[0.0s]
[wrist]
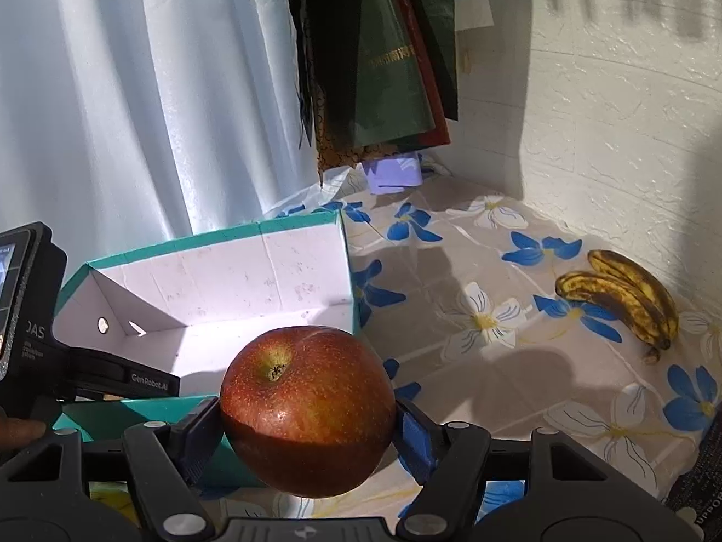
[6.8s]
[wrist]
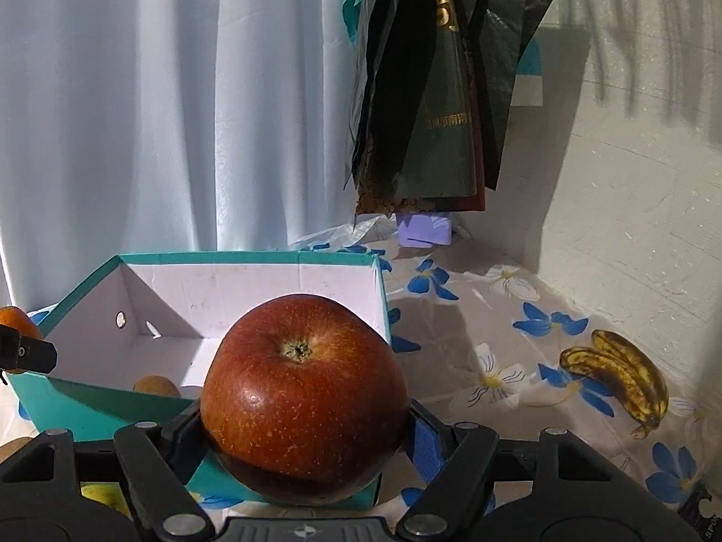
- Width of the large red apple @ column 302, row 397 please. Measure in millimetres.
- 58 mm
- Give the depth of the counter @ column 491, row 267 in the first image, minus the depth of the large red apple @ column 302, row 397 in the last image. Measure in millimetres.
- 328 mm
